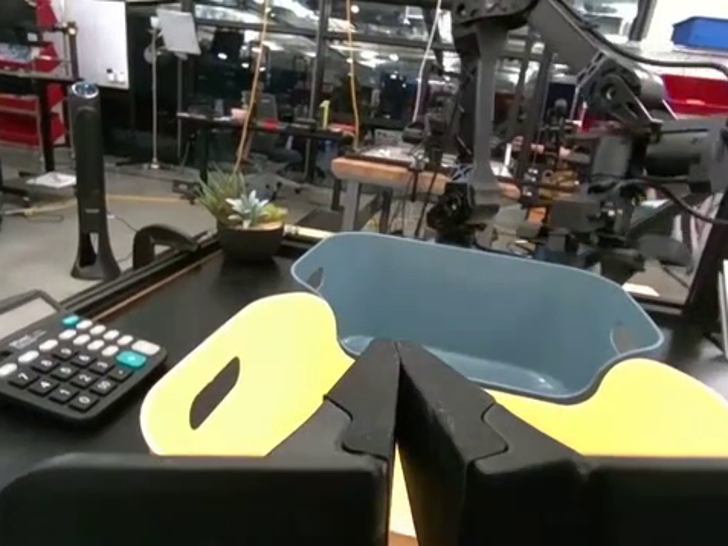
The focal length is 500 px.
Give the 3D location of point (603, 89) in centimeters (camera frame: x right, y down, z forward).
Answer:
(26.9, -20.7, 56.2)

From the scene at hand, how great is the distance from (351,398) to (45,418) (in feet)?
1.327

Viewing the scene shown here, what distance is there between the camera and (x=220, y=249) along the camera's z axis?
812mm

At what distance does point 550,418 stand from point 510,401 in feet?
0.091

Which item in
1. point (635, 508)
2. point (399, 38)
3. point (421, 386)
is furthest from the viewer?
point (399, 38)

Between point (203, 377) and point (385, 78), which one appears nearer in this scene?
point (203, 377)

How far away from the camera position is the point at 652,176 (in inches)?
21.07

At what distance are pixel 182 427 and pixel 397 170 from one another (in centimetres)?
207.4

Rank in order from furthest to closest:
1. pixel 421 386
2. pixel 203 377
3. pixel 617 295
pixel 617 295, pixel 203 377, pixel 421 386

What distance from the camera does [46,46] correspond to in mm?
3457

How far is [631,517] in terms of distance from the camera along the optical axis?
3.5cm

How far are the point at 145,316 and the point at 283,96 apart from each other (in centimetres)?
406.3

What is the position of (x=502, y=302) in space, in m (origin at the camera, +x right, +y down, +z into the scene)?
(0.146, 0.032, 0.527)

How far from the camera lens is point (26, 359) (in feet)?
1.326

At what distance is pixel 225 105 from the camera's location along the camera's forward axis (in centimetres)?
436.9

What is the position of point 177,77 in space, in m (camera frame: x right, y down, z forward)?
(-1.657, -1.741, 4.332)

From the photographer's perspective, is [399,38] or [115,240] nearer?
[115,240]

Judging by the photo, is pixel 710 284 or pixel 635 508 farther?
pixel 710 284

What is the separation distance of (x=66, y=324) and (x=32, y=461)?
0.499ft

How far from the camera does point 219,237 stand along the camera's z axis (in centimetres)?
78.2

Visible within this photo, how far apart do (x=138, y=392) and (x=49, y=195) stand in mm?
3879

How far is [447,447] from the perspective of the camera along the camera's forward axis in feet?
0.215

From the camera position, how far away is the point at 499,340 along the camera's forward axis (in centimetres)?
53.8
